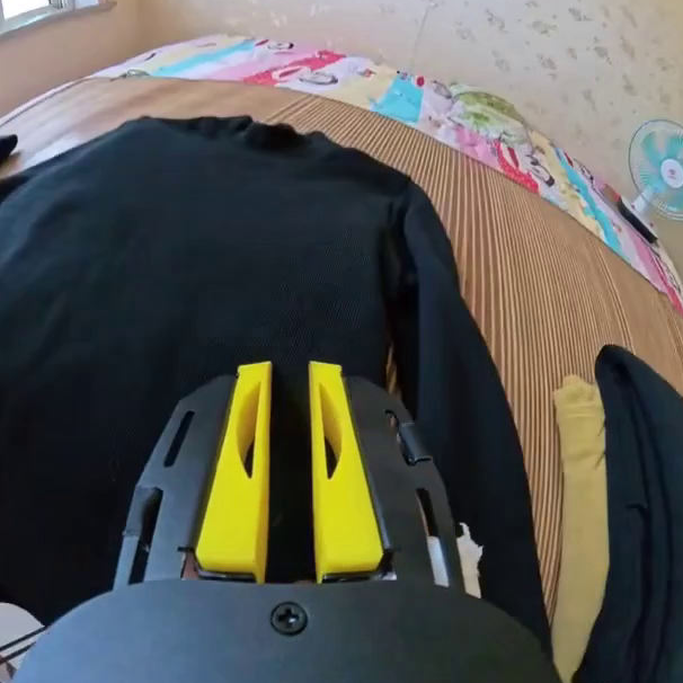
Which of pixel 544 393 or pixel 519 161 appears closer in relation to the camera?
pixel 544 393

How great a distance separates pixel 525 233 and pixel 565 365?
12.49 inches

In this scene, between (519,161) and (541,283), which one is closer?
(541,283)

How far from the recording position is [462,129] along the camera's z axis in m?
0.960

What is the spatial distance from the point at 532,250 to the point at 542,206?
28.4cm

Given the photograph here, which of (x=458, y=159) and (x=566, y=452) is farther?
(x=458, y=159)

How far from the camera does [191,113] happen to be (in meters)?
0.571

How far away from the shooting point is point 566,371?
0.410m

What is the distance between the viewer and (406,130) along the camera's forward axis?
0.751 m

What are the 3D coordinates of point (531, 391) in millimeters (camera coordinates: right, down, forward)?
(246, 57, 370)

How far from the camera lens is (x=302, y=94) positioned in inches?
29.81

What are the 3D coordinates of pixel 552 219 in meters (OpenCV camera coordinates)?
(0.546, -0.318, 0.696)

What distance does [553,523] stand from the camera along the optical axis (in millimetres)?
283

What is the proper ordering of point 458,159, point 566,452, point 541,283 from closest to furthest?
1. point 566,452
2. point 541,283
3. point 458,159

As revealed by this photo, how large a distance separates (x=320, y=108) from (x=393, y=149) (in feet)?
0.806

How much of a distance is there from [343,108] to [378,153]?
276mm

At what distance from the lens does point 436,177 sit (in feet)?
2.037

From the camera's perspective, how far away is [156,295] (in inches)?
10.33

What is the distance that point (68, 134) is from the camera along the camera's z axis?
45.8 centimetres

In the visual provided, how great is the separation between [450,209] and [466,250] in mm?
116

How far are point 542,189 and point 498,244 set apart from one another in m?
0.511

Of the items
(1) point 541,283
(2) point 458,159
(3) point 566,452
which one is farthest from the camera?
(2) point 458,159

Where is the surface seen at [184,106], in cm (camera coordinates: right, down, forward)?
(-34.9, -58.5, 59.2)
